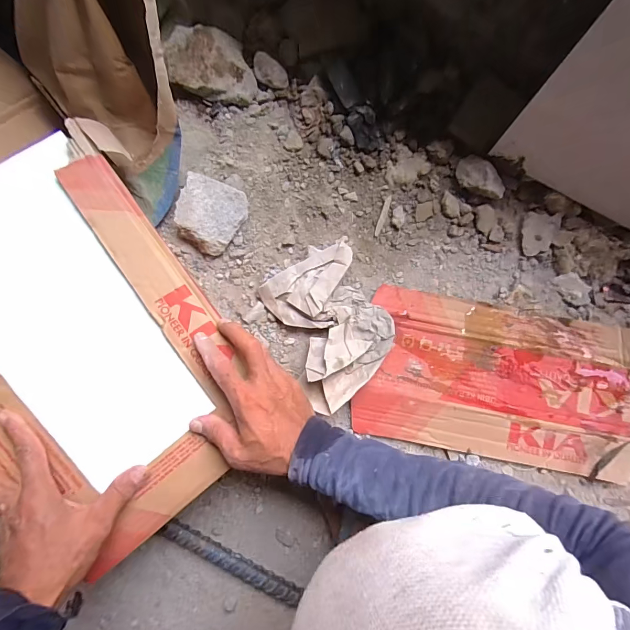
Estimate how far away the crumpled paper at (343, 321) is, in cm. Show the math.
Endpoints: (300, 261), (363, 386)
True size ≈ 18.2 cm
Apparent size = √((363 − 300)² + (386 − 261)²) = 140 px
Focal length ≈ 370 px
Depth = focal length × true size ÷ apparent size = 370 × 18.2 ÷ 140 = 48.1 cm
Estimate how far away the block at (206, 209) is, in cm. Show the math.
Endpoints: (228, 184), (201, 253)
True size ≈ 9.8 cm
Apparent size = √((228 − 201)² + (253 − 184)²) = 74 px
Depth = focal length × true size ÷ apparent size = 370 × 9.8 ÷ 74 = 49.0 cm
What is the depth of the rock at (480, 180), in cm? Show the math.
Endpoints: (455, 171), (505, 188)
True size ≈ 7.3 cm
Apparent size = √((505 − 455)² + (188 − 171)²) = 53 px
Depth = focal length × true size ÷ apparent size = 370 × 7.3 ÷ 53 = 51.0 cm
